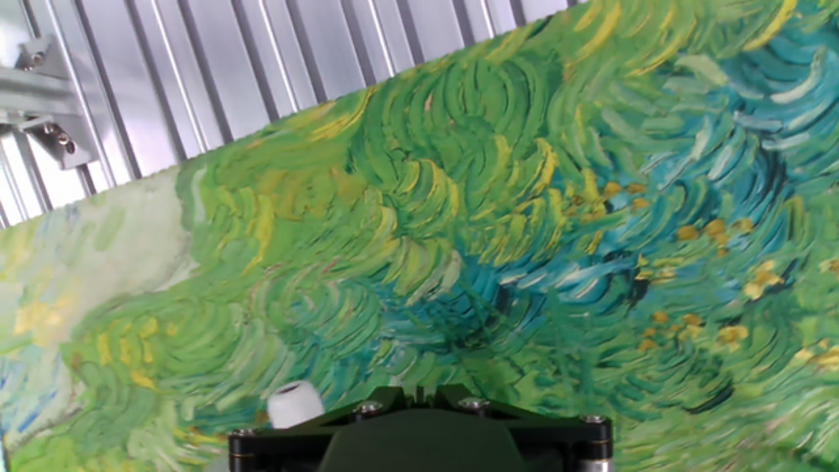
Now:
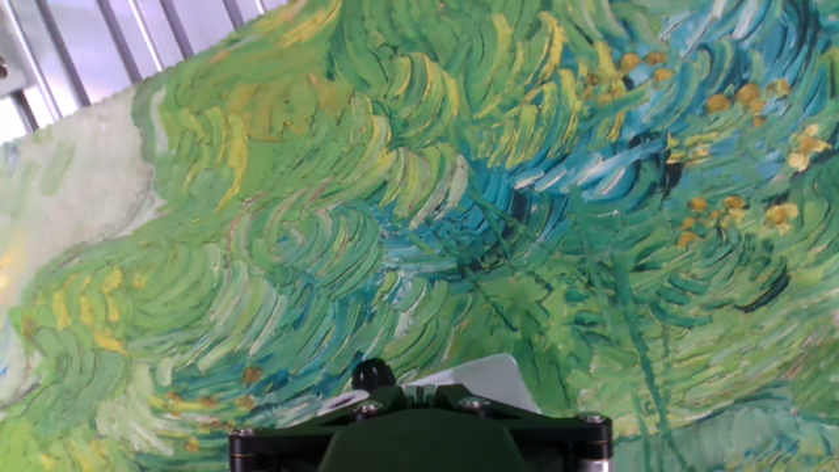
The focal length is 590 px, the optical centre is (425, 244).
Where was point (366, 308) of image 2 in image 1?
[363, 369]
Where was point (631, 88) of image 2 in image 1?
[610, 211]
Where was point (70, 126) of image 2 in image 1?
[122, 193]
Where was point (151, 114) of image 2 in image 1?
[192, 189]
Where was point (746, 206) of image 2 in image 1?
[702, 324]
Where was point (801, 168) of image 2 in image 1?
[755, 297]
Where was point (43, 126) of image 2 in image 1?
[100, 192]
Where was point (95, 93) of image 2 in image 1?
[146, 169]
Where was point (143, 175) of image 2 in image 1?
[182, 240]
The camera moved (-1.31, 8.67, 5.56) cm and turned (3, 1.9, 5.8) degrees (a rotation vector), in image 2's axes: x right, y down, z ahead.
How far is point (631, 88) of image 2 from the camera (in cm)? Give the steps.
In image 1: (610, 211)
Lens distortion: small
Without the rotation = (610, 211) rotated by (-3, -1.9, -5.8) degrees = (586, 225)
Shift in y = 225 - 88 = 137 px
Pixels from centre = 225 - 244 = -19 px
Depth = (focal length * move down - pixels from centre * move ahead) / shift = (590 * 8.67 - (-19) * 5.56) / 137 = (5115.3 - (-105.64)) / 137 = 5220.94 / 137 = 38.1 cm
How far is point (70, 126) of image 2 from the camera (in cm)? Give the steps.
In image 1: (122, 193)
Lens distortion: small
Without the rotation = (122, 193) rotated by (-3, -1.9, -5.8) degrees = (95, 256)
Shift in y = 256 - 126 = 130 px
Pixels from centre = 256 - 244 = 12 px
Depth = (focal length * move down - pixels from centre * move ahead) / shift = (590 * 8.67 - 12 * 5.56) / 130 = (5115.3 - 66.72) / 130 = 5048.58 / 130 = 38.8 cm
